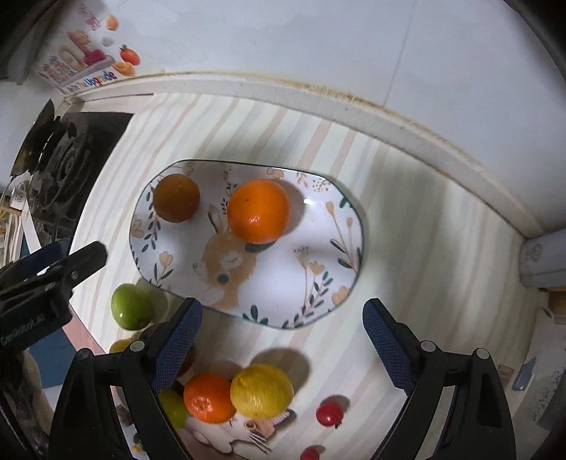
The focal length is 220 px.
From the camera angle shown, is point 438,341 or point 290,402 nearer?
point 290,402

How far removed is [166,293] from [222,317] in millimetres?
80

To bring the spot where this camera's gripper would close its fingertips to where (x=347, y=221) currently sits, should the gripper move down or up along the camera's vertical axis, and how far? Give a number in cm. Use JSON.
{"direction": "up", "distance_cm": 5.5}

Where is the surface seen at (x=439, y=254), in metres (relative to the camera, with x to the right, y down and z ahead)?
(0.180, 0.016, 0.202)

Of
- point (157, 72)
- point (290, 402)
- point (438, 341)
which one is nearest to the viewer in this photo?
point (290, 402)

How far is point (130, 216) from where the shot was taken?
0.861 feet

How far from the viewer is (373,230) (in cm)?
21.7

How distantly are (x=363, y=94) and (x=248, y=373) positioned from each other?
1.008 ft

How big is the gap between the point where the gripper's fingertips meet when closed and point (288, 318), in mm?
72

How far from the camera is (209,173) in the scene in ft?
0.77

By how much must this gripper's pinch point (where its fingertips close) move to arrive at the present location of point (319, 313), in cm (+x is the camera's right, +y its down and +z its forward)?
(3.3, 2.8, 5.6)

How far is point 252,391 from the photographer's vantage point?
0.15m

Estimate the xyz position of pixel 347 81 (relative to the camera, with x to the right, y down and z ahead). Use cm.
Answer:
(7.1, -17.2, 18.2)

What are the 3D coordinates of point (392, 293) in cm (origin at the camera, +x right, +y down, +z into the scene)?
(11.6, 5.5, 20.4)

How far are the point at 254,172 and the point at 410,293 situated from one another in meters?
0.21

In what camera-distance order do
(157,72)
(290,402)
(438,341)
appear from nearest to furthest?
1. (290,402)
2. (438,341)
3. (157,72)

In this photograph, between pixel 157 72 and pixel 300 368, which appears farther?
pixel 157 72

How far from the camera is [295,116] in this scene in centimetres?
25.3

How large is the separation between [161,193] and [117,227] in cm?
14.5

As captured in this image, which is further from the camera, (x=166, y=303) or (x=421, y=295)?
(x=166, y=303)

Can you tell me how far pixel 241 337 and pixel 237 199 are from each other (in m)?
0.14

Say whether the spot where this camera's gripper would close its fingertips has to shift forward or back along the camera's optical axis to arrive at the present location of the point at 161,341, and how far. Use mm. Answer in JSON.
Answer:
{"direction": "back", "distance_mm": 58}

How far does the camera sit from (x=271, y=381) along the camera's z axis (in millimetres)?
162

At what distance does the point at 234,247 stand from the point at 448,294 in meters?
0.25

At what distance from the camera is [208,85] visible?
25.9cm

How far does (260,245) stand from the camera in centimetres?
22.3

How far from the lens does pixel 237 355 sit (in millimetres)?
213
